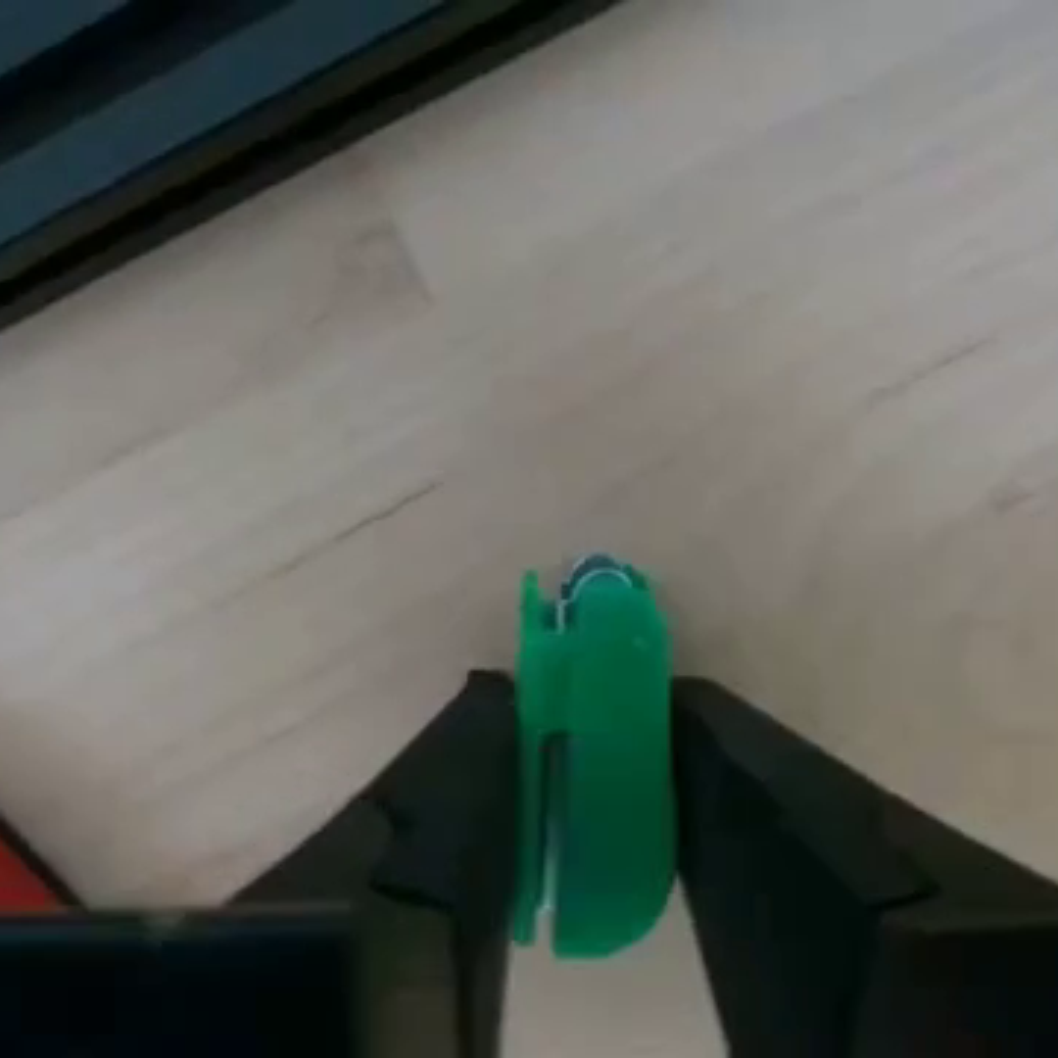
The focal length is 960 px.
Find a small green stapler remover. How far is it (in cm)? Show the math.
Location: (586, 747)
Endpoints: (591, 960), (600, 557)
Size in the image = √((600 - 591)² + (960 - 557)²) = 403 px
Actual size ≈ 3.7 cm
Depth = focal length × actual size / size in the image = 960 × 3.7 / 403 = 8.8 cm
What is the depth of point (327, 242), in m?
0.087
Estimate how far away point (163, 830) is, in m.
0.098
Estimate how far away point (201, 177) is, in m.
0.086
